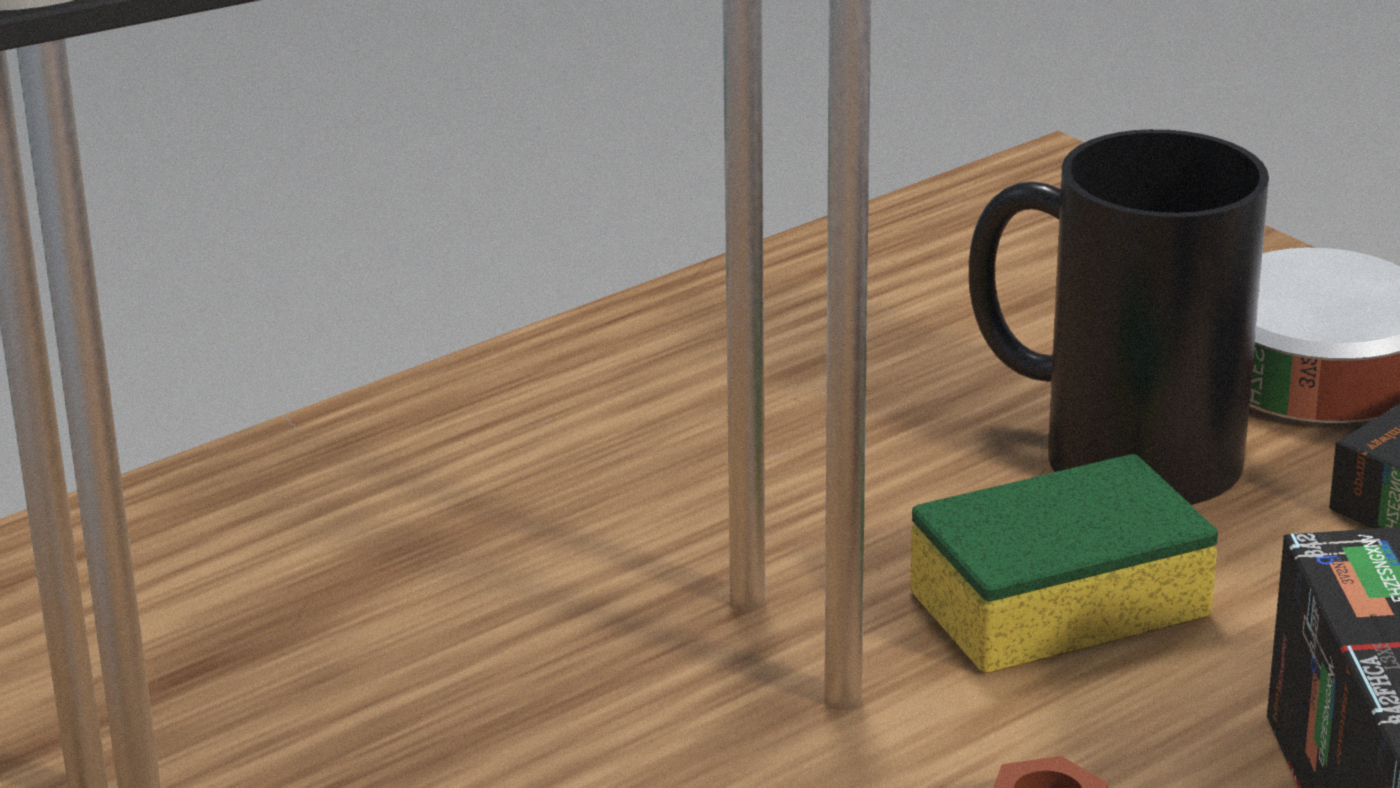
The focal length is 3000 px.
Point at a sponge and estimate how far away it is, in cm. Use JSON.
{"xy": [1062, 562], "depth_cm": 96.1}
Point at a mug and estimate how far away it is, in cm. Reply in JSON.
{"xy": [1143, 303], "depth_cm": 101.6}
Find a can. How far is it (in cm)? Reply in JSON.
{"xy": [1326, 337], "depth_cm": 108.8}
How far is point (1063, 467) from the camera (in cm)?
106.9
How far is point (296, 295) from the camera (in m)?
3.133
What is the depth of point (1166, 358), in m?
1.024
